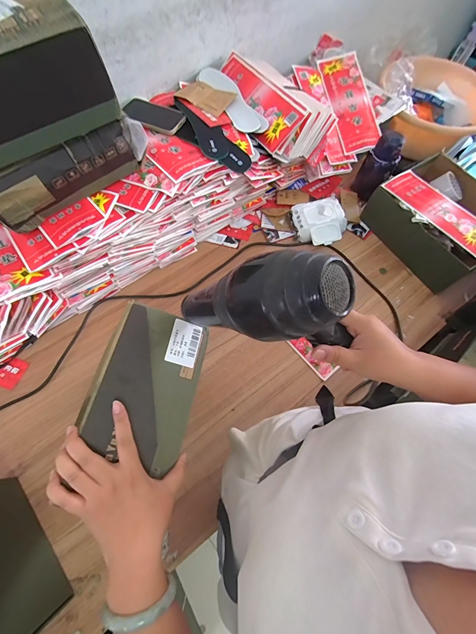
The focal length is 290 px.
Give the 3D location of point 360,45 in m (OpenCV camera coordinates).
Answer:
(0.434, -0.960, 1.019)

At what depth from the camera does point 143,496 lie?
12.49 inches

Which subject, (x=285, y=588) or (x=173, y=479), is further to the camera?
(x=173, y=479)

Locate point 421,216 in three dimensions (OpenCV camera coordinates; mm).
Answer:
(467, -256, 732)

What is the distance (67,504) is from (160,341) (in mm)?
207

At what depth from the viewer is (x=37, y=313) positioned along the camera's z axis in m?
0.659

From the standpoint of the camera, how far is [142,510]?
0.308m

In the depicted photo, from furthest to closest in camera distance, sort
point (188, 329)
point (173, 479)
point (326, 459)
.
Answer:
point (188, 329) > point (173, 479) > point (326, 459)

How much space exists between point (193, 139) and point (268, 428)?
649 millimetres

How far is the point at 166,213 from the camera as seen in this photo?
68.4cm

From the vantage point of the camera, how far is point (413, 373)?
0.320m

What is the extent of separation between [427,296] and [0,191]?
3.253 feet

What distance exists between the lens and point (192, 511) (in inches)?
23.44

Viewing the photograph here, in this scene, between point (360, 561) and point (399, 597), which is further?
point (360, 561)

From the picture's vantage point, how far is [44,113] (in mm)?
444

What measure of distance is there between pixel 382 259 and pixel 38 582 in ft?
3.487

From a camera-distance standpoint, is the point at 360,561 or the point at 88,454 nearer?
the point at 360,561

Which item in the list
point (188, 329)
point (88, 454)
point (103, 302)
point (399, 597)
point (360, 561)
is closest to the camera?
point (399, 597)

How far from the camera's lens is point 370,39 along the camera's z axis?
1039 millimetres

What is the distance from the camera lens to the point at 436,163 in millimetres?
857

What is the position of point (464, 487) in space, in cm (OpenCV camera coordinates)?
(15.4, 11.6, 19.6)

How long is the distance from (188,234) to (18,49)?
1.521ft

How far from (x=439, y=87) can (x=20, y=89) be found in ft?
4.869
